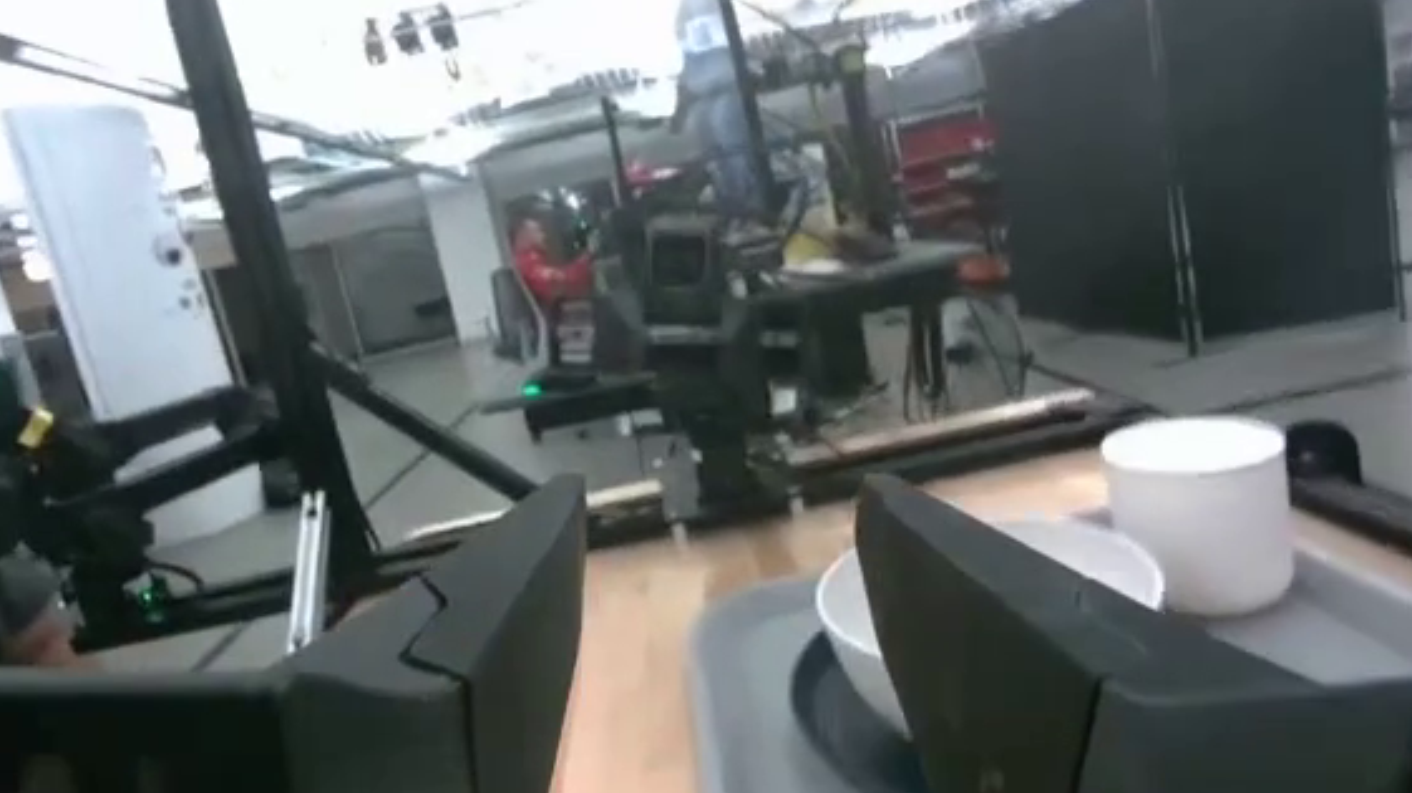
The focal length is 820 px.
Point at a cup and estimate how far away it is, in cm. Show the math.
Location: (1209, 512)
Edge pixels: (1190, 415), (1208, 616)
Apparent span = √((1208 − 1190)² + (616 − 415)²) = 202 px
Physical span ≈ 11.4 cm
Distance from the camera = focal length × physical span / apparent span = 820 × 11.4 / 202 = 46.3 cm
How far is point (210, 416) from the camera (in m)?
0.929
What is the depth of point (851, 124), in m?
1.724
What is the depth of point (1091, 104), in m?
3.723
